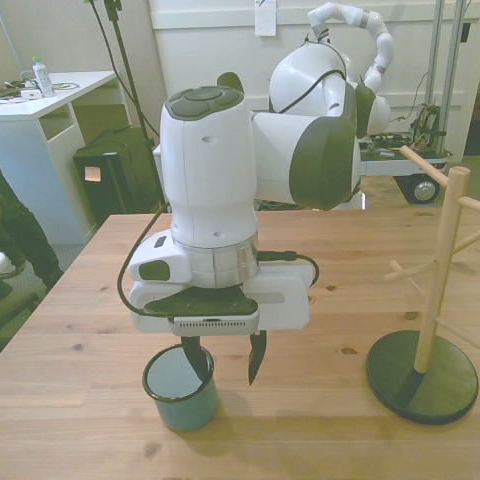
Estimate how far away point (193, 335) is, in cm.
45.3
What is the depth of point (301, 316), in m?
0.433
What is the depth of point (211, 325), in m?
0.437
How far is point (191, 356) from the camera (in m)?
0.469
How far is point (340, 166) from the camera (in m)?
0.376
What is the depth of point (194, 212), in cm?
34.5
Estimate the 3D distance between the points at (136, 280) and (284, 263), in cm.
15.5
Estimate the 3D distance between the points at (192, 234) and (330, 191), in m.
0.141
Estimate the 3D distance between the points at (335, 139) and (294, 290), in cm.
16.2
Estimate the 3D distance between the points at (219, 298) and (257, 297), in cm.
4.2
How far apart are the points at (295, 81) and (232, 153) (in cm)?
27.8
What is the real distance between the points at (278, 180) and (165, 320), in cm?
20.1
